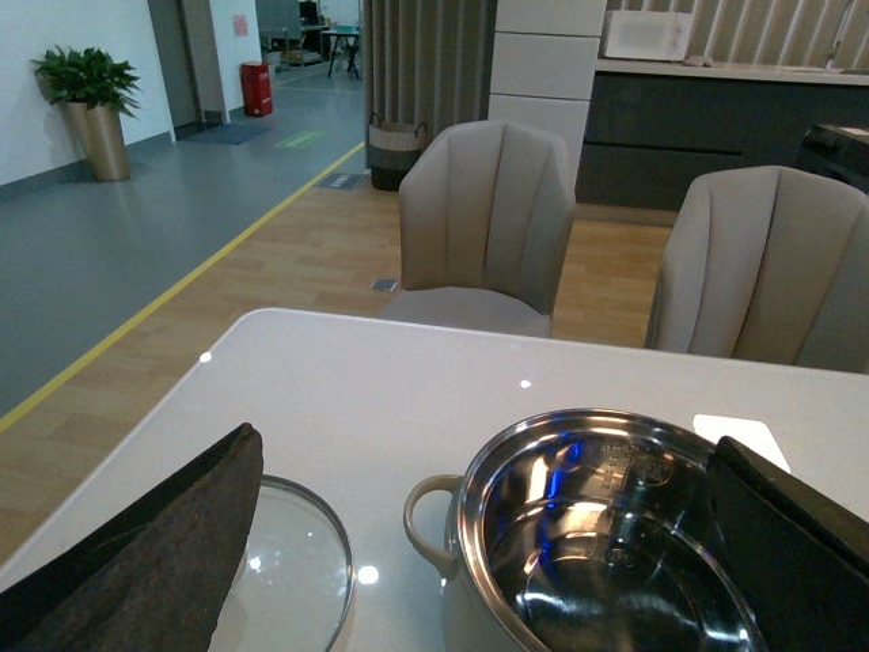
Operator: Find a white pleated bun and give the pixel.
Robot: Not in this picture.
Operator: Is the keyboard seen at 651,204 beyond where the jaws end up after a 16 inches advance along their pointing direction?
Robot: No keyboard in view.
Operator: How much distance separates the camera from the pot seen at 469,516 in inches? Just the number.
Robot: 14.3
